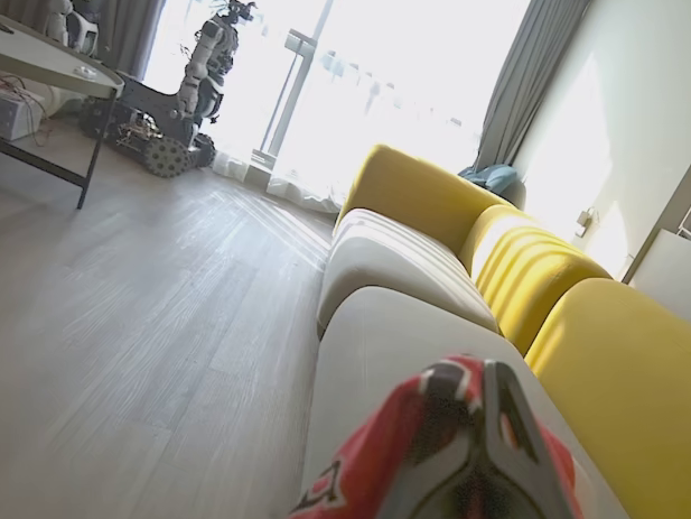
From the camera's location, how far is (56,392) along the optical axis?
1.326m

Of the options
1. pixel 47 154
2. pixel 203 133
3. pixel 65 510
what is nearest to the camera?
pixel 65 510

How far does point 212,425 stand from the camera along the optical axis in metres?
1.401

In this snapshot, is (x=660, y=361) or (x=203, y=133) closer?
(x=660, y=361)

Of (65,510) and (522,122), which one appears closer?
(65,510)

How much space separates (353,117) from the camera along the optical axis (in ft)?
13.155

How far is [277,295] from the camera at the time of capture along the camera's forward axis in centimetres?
235.6

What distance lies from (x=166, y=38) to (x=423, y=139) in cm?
171.6

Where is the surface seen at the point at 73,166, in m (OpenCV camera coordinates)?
(-1.185, -0.408, 2.844)

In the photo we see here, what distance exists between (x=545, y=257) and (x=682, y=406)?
956mm

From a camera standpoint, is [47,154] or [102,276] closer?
[102,276]

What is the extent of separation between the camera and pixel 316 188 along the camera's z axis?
4085mm

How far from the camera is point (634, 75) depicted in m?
2.666

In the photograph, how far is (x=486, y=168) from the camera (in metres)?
3.976

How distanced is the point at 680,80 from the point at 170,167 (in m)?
2.618

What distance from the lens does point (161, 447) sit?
49.97 inches

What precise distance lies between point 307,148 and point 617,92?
6.924ft

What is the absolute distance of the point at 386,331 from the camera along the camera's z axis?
53.03 inches

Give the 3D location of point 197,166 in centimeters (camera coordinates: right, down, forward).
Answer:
(-86.9, -55.7, 372.7)

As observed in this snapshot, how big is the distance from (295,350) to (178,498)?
80.8 cm

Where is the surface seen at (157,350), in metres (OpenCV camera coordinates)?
(-0.489, 0.248, 1.631)

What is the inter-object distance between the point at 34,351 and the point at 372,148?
1.967 meters

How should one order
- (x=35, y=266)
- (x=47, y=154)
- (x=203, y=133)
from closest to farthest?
(x=35, y=266), (x=47, y=154), (x=203, y=133)
